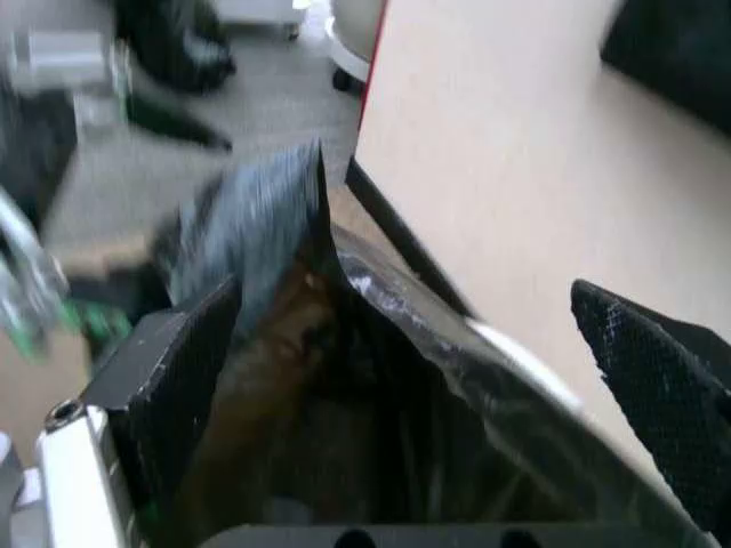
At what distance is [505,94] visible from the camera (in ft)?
1.789

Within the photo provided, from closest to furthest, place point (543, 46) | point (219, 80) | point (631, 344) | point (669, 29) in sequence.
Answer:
1. point (631, 344)
2. point (669, 29)
3. point (543, 46)
4. point (219, 80)

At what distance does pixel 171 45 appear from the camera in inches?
32.43

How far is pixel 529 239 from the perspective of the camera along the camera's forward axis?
1.856 feet

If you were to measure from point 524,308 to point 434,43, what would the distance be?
364 millimetres

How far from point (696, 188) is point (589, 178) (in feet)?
0.354

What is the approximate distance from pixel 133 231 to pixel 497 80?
63.7 cm

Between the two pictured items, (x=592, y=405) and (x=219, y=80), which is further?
(x=219, y=80)

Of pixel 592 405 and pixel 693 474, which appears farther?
pixel 592 405

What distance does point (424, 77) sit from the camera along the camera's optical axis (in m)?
0.657

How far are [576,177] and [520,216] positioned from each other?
94mm

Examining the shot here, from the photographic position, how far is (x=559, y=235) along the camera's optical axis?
0.527 m

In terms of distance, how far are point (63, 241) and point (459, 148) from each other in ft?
2.199

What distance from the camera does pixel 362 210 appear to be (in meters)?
0.857

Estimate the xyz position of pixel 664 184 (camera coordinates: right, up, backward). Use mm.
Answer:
(344, 77, -416)

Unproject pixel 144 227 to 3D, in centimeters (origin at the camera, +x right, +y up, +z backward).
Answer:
(-39.1, 6.3, -66.0)

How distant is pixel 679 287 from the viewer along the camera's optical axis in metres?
0.423

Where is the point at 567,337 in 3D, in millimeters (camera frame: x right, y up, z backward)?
(306, -70, -548)

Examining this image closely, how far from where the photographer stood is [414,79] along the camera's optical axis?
0.677 metres

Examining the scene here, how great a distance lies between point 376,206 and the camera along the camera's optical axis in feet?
2.753

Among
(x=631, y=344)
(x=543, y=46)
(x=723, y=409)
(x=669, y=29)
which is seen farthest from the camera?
(x=543, y=46)

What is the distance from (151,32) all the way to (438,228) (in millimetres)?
717
